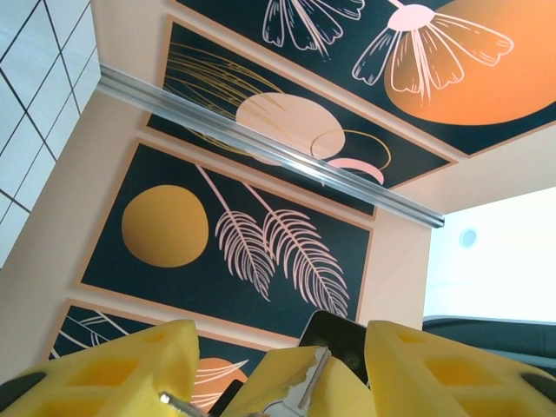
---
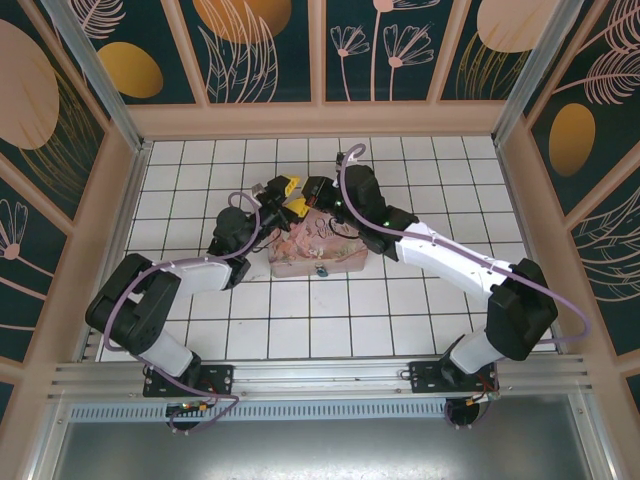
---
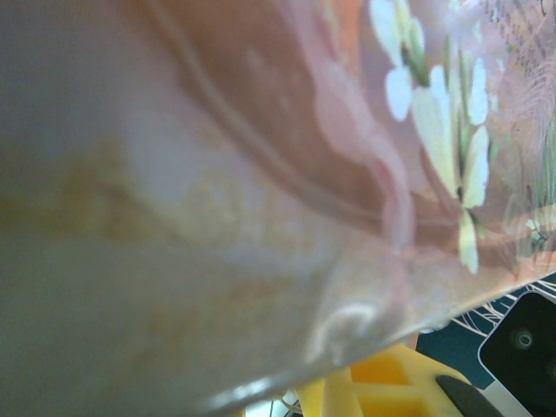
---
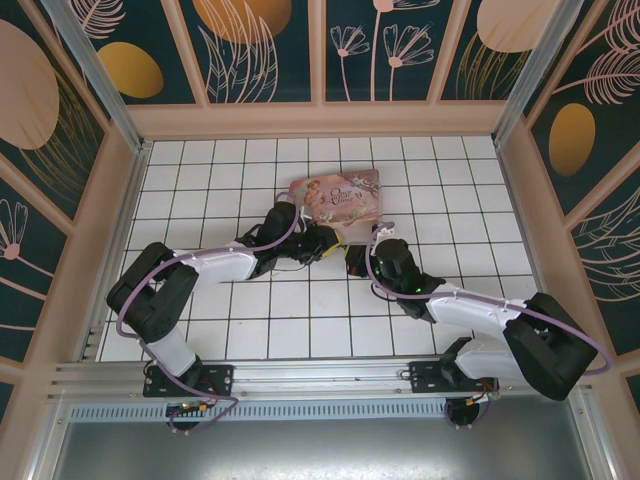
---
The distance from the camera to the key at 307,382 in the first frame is 9 centimetres.
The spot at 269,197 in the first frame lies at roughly 83 centimetres from the camera.
